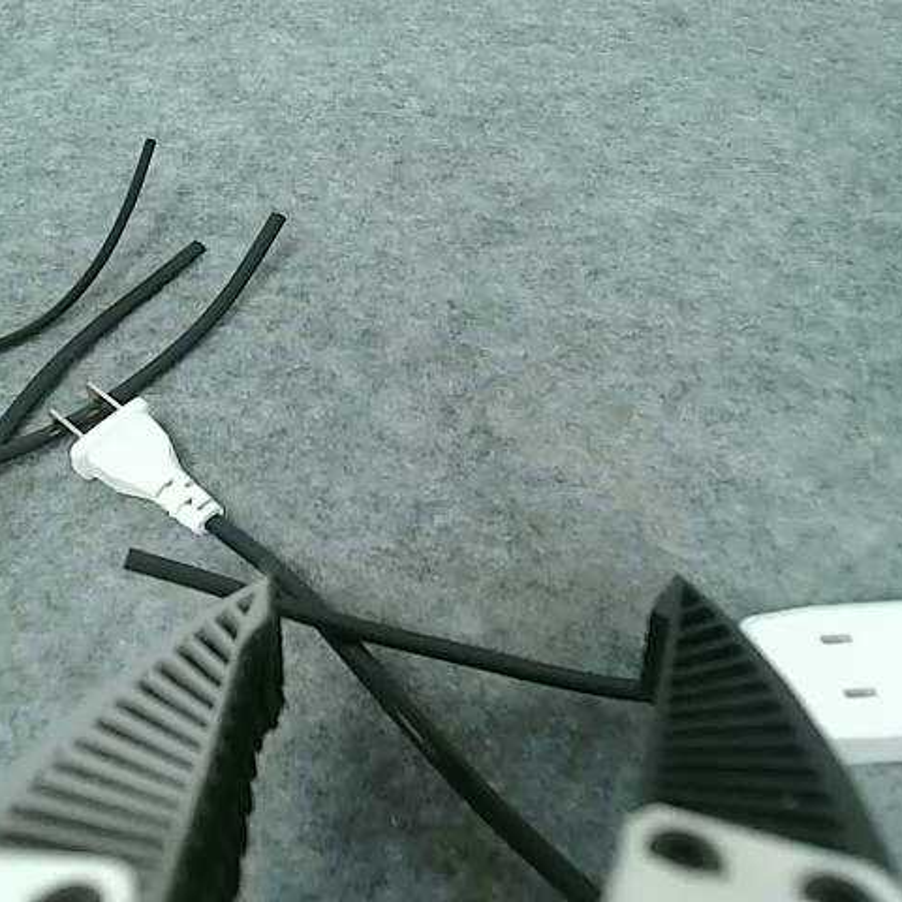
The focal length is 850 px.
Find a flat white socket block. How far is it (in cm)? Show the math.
Position in the image: (870, 679)
Edges: (855, 603), (864, 764)
Size in the image = √((864 - 855)² + (764 - 603)²) = 161 px
Physical size ≈ 3.3 cm
Depth = focal length · physical size / size in the image = 850 · 3.3 / 161 = 17.4 cm
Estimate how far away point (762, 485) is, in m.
0.225
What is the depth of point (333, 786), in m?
0.175
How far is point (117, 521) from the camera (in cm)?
21.1
